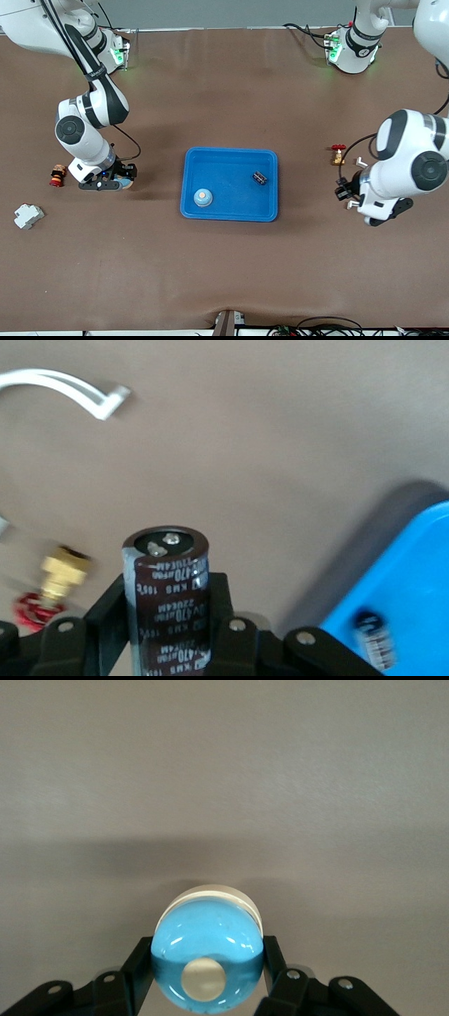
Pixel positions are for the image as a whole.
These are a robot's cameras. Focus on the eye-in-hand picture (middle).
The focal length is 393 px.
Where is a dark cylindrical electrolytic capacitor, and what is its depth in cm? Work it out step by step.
Position in the image: (165, 600)
Edge pixels: (128, 613), (207, 610)
Size in pixels = sqrt((207 - 128)^2 + (613 - 610)^2) = 79 px
Physical size ≈ 2.7 cm
Distance = focal length * physical size / size in pixels = 393 * 2.7 / 79 = 13.4 cm
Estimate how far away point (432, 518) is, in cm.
30.7
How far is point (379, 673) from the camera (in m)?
0.10
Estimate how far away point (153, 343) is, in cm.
30.3
